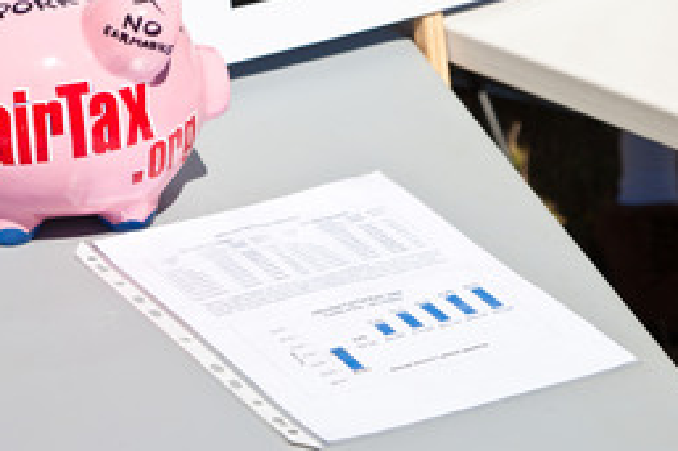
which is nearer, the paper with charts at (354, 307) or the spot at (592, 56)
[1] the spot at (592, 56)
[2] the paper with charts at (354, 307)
[2] the paper with charts at (354, 307)
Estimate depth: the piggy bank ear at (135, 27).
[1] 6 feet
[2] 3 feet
[1] 6 feet
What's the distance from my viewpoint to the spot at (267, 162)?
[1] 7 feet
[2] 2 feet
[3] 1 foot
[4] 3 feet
[1] 7 feet
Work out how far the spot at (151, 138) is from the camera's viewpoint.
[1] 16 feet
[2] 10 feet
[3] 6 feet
[3] 6 feet
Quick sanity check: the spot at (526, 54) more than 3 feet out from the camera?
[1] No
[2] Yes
[2] Yes
